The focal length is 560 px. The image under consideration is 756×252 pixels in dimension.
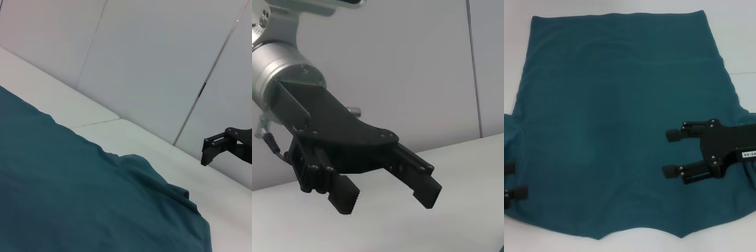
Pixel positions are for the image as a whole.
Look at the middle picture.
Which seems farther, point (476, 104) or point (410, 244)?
point (476, 104)

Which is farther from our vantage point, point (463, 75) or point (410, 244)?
point (463, 75)

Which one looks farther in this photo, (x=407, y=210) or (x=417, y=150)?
(x=417, y=150)

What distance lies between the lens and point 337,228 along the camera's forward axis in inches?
26.18

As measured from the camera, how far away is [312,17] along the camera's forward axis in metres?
0.75

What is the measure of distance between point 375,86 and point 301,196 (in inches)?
7.27

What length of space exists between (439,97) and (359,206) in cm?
21.1

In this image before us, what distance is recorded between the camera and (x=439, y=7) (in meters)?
0.77

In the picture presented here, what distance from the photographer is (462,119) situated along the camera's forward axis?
832mm

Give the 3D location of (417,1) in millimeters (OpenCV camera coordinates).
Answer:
(53, -168, 760)

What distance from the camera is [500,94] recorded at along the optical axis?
82.6cm

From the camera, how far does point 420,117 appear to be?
0.82 meters

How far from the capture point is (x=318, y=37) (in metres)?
0.76

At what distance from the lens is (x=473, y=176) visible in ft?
2.38

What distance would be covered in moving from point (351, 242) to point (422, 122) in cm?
25.8

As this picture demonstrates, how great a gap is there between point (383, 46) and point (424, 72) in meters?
0.07

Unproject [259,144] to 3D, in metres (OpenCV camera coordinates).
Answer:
(-0.165, 0.027, 0.805)

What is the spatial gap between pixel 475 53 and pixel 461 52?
0.02 metres

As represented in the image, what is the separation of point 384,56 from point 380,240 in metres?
0.28

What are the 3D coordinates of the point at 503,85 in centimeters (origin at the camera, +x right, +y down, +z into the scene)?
(18.7, -6.2, 82.2)

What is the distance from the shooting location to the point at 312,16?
74.9 centimetres
